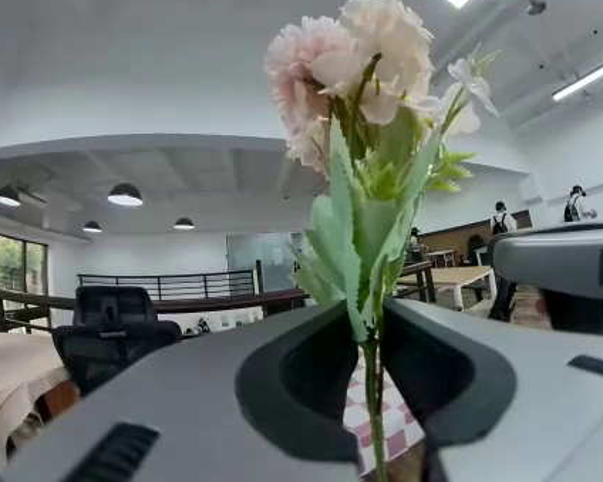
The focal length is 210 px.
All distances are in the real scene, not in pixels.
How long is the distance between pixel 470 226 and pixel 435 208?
1207 mm

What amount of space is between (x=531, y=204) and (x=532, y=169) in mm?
767

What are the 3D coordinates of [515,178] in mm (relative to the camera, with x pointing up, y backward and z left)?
(1192, -3082, -4653)

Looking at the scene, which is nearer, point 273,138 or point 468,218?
point 273,138

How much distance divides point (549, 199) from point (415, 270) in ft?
13.013

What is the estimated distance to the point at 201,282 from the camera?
273.57 inches

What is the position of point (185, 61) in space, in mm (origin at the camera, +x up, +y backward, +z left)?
(1578, -1570, 1217)

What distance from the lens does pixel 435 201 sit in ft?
17.823

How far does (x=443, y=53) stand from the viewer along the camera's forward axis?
1768 millimetres

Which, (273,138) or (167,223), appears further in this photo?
(167,223)

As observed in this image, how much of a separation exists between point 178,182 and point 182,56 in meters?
4.727

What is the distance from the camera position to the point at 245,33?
168.1 centimetres

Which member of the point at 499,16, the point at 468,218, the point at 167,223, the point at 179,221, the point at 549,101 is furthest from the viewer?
the point at 167,223

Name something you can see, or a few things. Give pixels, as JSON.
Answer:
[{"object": "blooms", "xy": [394, 40]}]

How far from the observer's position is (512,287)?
1.100 meters

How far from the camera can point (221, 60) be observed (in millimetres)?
1645

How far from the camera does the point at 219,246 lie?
7299 mm

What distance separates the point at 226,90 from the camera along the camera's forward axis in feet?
5.383
